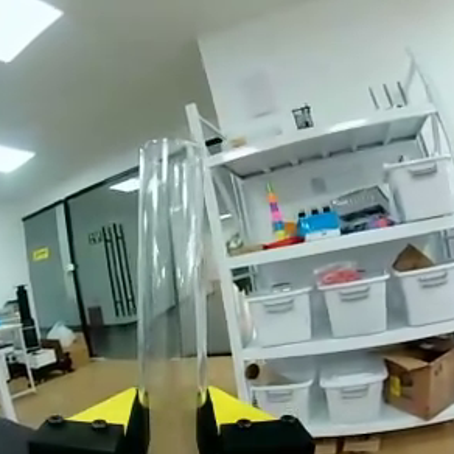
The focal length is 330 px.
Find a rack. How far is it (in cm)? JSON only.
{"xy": [412, 131], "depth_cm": 124.1}
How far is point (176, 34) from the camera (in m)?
1.929
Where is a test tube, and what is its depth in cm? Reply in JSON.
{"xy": [170, 201], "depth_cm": 10.1}
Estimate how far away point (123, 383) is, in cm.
298.2
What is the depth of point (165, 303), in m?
0.095
